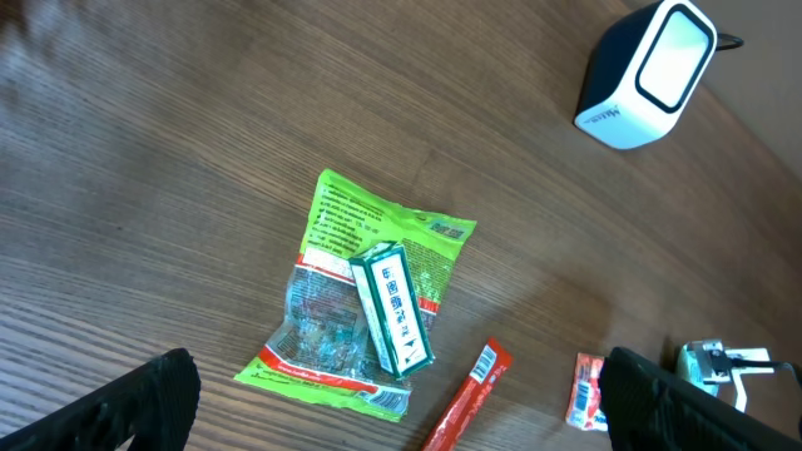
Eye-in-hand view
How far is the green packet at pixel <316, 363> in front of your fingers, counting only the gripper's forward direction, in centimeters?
Roughly 14.0 centimeters ahead of the tips.
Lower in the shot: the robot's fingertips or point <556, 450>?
Point <556, 450> is lower in the shot.
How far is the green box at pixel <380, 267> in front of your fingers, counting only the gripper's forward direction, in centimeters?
Roughly 17.2 centimeters ahead of the tips.
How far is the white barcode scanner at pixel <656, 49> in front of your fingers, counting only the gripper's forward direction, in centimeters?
Roughly 33.6 centimeters ahead of the tips.
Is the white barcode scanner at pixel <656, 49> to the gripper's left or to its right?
Easy: right.
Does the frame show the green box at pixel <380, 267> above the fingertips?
Yes.
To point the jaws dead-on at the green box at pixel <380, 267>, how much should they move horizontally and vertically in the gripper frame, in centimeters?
In the end effector's frame, pointing the fingers straight at the green box at pixel <380, 267> calls for a shift of 1.5 centimeters left and 7.8 centimeters down.
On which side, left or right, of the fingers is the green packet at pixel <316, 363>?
left
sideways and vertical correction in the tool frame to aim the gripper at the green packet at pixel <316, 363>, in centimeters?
It's 5.9 centimeters left and 13.7 centimeters down in the gripper's frame.
